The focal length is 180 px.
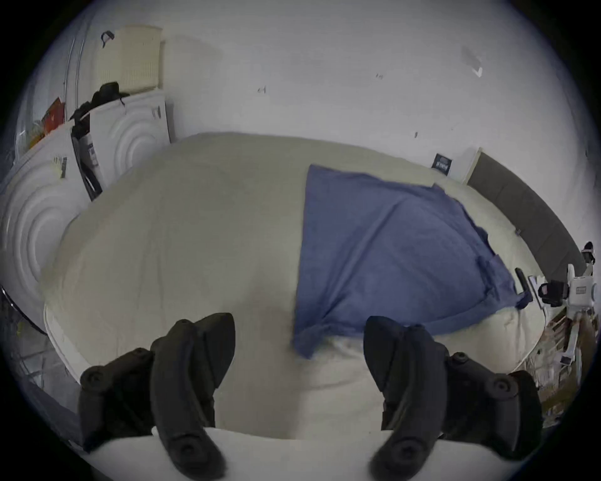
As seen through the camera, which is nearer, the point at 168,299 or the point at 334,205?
the point at 168,299

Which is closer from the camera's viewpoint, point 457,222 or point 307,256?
point 307,256

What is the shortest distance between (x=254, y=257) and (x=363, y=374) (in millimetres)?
229

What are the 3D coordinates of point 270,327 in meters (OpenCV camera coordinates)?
(-0.037, 0.108, 0.204)

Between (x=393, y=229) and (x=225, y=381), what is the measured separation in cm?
40.3

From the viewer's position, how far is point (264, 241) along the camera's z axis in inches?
11.74

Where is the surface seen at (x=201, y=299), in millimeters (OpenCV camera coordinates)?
(-138, 81, 213)

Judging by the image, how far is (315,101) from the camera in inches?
31.20

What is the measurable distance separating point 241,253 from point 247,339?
0.135m

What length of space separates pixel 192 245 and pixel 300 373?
0.260 metres

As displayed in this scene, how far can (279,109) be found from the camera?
2.740 feet

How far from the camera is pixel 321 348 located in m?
0.191

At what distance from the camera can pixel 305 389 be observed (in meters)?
0.153

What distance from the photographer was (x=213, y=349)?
0.073 m

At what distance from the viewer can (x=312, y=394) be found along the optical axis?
0.490ft

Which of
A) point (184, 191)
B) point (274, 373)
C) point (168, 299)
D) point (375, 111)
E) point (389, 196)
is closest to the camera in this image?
point (274, 373)

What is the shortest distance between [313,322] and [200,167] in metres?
0.561

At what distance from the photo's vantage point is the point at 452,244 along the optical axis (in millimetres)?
367

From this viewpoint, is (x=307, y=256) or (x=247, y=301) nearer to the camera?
(x=247, y=301)

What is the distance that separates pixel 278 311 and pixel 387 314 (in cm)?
15.9

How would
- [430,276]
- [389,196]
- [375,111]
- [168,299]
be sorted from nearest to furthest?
[168,299], [430,276], [389,196], [375,111]

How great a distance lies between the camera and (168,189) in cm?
38.9

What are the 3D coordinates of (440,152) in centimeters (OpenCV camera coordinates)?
(98.5, -62.6, 89.6)
